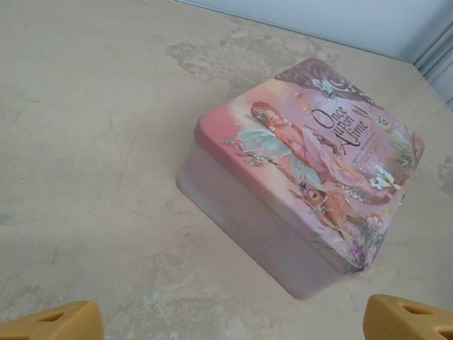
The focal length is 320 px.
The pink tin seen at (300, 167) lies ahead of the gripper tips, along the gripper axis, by 188 mm.
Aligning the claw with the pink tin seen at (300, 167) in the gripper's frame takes 57 mm right and 26 mm down.
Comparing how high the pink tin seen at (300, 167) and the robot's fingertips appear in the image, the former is higher.
